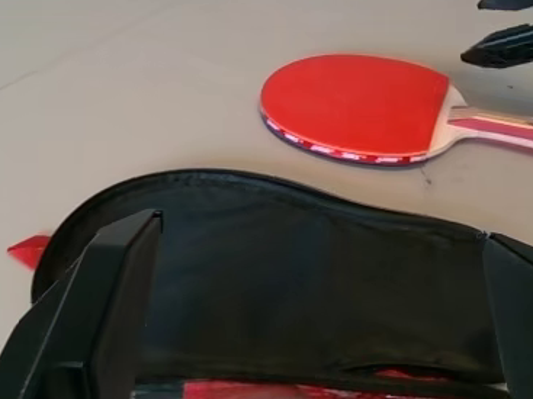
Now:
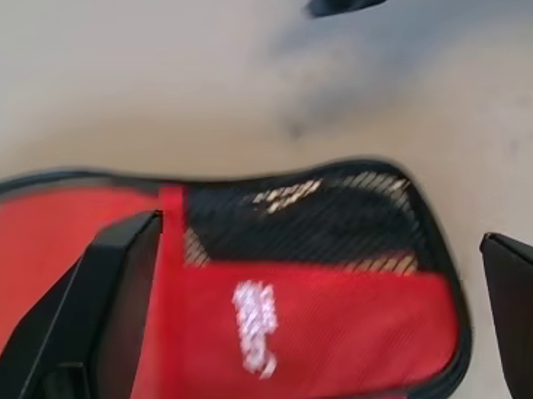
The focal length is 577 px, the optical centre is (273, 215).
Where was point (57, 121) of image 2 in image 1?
[241, 133]
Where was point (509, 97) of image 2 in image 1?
out of view
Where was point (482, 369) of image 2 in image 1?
out of view
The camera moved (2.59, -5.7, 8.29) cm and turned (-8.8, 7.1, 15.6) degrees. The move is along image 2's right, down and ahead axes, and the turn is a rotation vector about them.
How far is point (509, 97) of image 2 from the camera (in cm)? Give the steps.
In image 1: out of view, so can't triangulate
Depth ~ 32.2 cm
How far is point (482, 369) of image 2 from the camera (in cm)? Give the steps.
In image 1: out of view, so can't triangulate
Depth ~ 23.9 cm
